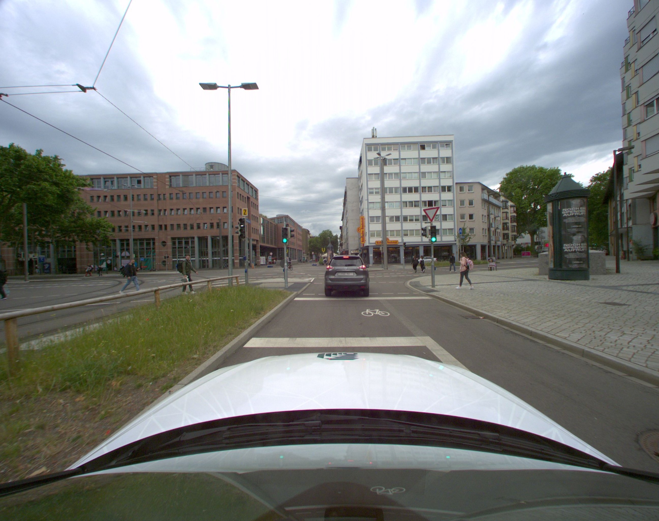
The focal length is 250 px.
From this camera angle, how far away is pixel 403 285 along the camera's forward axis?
555 inches

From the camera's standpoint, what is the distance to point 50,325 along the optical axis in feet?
20.8

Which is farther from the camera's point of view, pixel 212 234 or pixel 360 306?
pixel 212 234

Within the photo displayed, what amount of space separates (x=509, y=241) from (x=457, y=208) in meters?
24.1

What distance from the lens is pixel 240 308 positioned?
607 cm

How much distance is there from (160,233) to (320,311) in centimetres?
5683

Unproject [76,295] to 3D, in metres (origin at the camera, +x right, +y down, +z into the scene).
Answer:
(-13.73, 1.90, 13.16)

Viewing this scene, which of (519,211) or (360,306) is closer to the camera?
(360,306)

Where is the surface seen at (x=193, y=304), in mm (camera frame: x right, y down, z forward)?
(-3304, 1057, 5801)

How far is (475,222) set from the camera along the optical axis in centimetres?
4888

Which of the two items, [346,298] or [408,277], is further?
[408,277]

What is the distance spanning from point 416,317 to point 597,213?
86532 millimetres

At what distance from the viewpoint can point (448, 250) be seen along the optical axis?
53.8 meters

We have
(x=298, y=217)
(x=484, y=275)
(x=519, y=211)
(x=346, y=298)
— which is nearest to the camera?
(x=346, y=298)

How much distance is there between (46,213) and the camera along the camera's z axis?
29739mm

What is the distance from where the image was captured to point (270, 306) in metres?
7.41

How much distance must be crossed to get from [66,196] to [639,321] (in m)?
47.5

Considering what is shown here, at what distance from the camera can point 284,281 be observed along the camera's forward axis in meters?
15.8

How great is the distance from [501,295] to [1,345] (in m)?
11.9

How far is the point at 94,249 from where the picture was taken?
170 feet

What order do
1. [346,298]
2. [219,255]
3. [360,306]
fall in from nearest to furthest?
[360,306] → [346,298] → [219,255]

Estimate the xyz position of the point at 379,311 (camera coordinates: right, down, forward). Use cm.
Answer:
(133, 149, 714)

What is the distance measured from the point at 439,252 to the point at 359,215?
21248 mm
